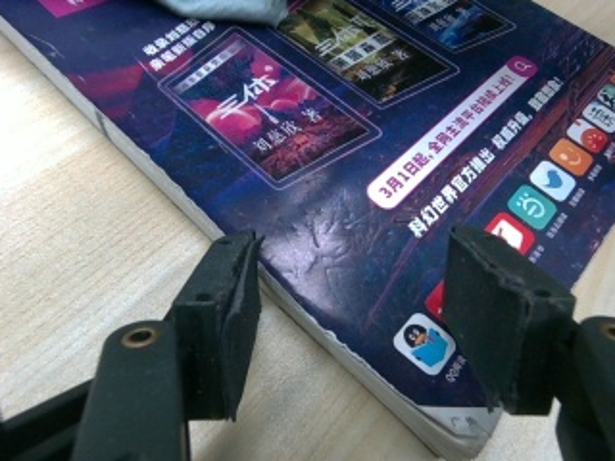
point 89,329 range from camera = 10.7 cm.
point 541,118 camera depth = 14.8 cm.
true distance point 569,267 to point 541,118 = 6.1 cm.
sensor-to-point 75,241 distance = 11.8 cm.
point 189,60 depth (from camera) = 13.5 cm.
